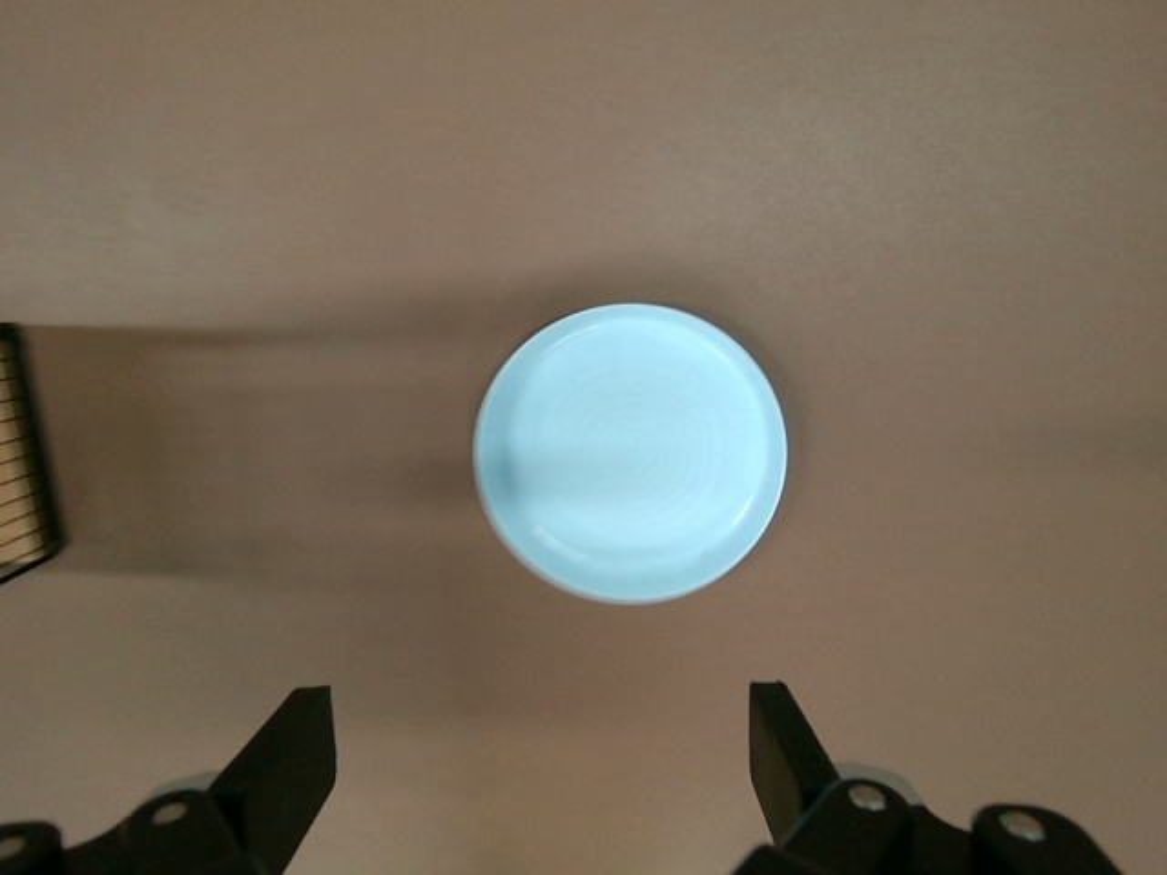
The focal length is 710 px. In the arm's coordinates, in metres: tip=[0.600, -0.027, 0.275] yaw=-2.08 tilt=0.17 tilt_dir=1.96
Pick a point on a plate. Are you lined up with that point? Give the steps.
Plate: pixel (629, 432)
Where the gripper would land: (614, 424)
Error right in the image ≈ 0.009 m
Error up in the image ≈ -0.005 m
Image right, in the arm's axes = (cos(yaw), sin(yaw)) = (cos(-2.08), sin(-2.08)) = (-0.487, -0.873)
Image up, in the arm's axes = (-sin(yaw), cos(yaw)) = (0.873, -0.487)
Move = error right × image right + error up × image up = 0.009 × (-0.487, -0.873) + (-0.005) × (0.873, -0.487) = (-0.009, -0.005) m
New position = tip + move = (0.600, -0.027) + (-0.009, -0.005) = (0.591, -0.032) m
Length of the move = √((-0.009)² + (-0.005)²) = 0.010 m
Lined up (within 0.02 m)? 0.010 < 0.02, so yes
